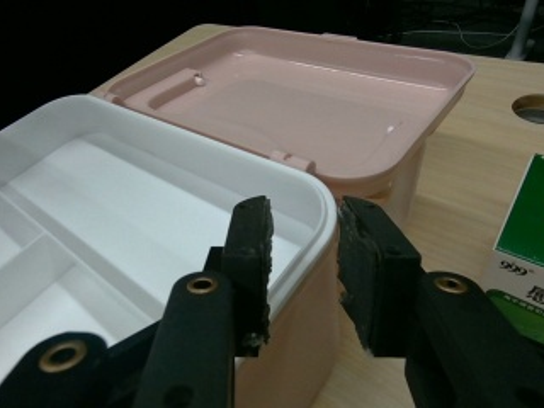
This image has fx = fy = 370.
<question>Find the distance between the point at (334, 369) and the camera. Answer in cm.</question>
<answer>22 centimetres.</answer>
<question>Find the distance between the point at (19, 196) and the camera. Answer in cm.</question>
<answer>22 centimetres.</answer>
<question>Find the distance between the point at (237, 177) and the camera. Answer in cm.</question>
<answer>18 centimetres.</answer>
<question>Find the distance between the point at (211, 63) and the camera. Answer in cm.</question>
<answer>33 centimetres.</answer>
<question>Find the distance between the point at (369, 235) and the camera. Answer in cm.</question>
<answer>8 centimetres.</answer>
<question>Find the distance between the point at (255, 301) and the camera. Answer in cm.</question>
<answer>7 centimetres.</answer>
